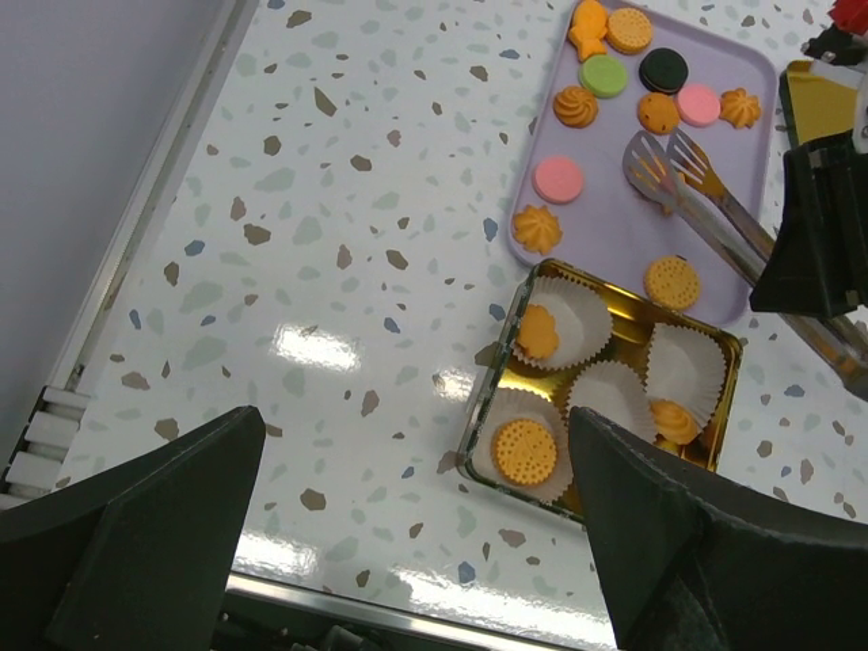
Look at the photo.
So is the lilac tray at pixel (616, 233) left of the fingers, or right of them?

Right.

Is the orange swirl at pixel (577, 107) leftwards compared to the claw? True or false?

False

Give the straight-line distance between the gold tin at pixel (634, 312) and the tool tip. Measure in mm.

I'd put it at 309 mm.

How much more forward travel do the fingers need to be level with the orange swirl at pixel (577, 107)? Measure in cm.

It's 38.6 cm.

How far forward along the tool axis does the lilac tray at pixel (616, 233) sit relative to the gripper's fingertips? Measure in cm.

About 28.9 cm along the axis.

